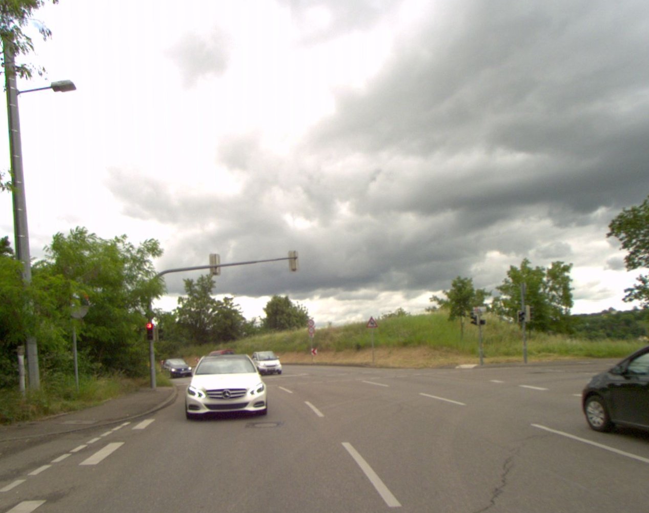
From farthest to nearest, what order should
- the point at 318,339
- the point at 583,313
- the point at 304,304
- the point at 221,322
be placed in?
the point at 304,304
the point at 221,322
the point at 583,313
the point at 318,339

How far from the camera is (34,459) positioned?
6.58 m

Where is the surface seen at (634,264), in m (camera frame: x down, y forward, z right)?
(1.04, 40.28, 24.41)

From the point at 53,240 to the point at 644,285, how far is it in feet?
121

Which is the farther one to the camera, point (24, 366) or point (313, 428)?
point (24, 366)

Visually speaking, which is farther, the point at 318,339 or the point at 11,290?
the point at 318,339

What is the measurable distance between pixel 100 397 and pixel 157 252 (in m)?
7.34

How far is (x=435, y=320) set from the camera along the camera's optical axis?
118 feet

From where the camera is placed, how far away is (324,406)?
11.7m

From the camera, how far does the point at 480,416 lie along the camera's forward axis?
9351 mm

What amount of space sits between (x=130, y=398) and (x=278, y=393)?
5287 mm

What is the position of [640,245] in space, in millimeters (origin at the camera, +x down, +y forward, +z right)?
(-384, 37964, 23191)

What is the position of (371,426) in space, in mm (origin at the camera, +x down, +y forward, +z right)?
(3244, 8605, 889)

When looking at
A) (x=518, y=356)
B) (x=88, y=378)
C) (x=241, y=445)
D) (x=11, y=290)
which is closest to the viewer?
(x=241, y=445)

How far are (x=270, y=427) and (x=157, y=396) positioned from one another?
908 centimetres

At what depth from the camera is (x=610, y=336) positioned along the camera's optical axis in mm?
31348

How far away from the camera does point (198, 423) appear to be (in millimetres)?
10006

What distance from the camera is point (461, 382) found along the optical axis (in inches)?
665

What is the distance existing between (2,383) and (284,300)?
58068mm

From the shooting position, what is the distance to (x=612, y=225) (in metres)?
39.1

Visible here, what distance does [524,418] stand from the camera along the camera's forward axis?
8936 mm

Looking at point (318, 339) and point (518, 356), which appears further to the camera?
point (318, 339)

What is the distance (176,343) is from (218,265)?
4399 cm
